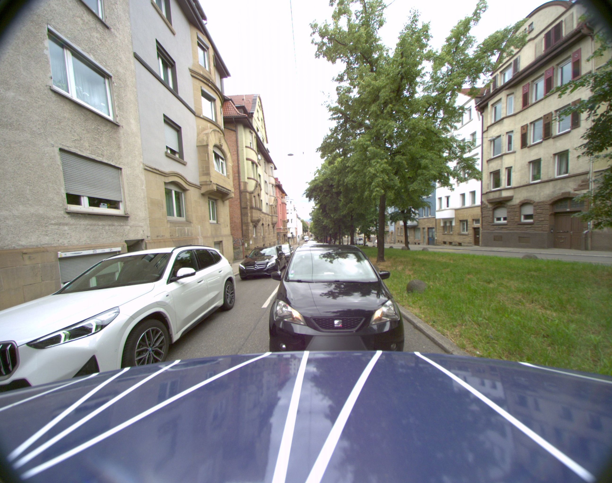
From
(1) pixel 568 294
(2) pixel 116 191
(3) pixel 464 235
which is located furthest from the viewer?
(3) pixel 464 235

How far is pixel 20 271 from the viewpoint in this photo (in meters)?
4.84

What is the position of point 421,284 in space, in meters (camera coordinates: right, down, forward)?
(3.42, 1.20, 6.44)

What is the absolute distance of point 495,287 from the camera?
5.41m

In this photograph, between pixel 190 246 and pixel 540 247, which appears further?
pixel 540 247

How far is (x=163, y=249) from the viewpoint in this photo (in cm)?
949

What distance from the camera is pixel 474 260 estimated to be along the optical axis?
10461 mm

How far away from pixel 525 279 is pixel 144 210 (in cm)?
1282

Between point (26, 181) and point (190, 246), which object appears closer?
point (26, 181)

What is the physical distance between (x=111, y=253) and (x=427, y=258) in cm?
1426

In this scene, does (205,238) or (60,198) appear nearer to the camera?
(60,198)

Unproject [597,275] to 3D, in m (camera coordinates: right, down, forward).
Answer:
(7.86, 0.85, 5.83)

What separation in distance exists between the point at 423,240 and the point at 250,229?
28471 mm

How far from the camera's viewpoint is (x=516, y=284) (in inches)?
216

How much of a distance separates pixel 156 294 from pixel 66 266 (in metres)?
5.17

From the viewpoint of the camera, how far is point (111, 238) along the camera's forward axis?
7.11 meters

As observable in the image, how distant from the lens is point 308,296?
2.89m

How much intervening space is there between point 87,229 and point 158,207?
3251 mm

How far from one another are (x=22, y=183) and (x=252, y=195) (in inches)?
722

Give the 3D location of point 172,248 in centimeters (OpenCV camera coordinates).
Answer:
(-629, 20, 1004)

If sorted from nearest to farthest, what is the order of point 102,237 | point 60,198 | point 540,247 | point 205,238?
point 60,198
point 102,237
point 205,238
point 540,247

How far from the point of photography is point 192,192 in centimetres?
1216

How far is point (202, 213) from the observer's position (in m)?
13.2
